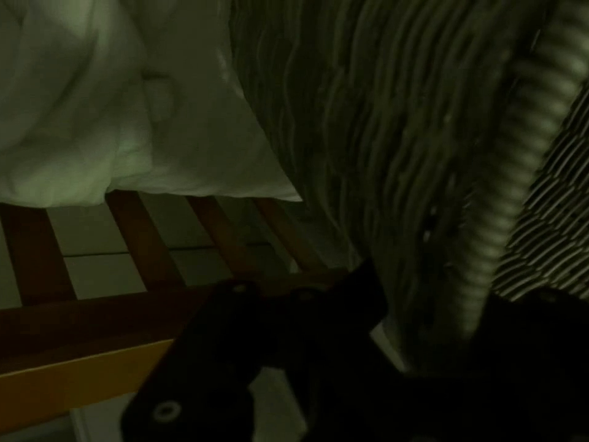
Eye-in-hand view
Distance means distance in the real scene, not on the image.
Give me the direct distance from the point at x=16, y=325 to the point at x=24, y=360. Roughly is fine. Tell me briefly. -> Straight line: 33 mm.
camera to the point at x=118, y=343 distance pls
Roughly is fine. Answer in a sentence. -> The camera is 336 mm from the point at x=118, y=343.
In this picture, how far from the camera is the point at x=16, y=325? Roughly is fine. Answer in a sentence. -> The camera is 320 mm from the point at x=16, y=325.
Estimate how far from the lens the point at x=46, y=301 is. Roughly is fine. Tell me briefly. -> Looks like 360 mm.
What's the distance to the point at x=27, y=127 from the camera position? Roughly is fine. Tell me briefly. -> 294 mm from the camera.
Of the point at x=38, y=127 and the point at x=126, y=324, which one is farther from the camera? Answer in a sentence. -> The point at x=126, y=324 sits farther back.
